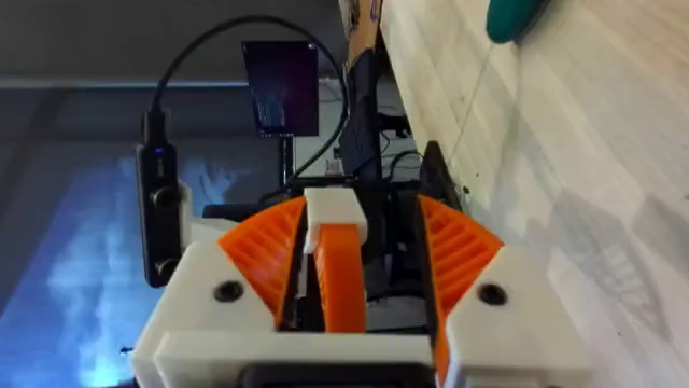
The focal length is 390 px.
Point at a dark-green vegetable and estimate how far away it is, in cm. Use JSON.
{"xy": [518, 16], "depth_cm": 28.9}
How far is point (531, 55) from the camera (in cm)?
30.4
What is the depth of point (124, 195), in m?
2.747
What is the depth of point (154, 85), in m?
3.384
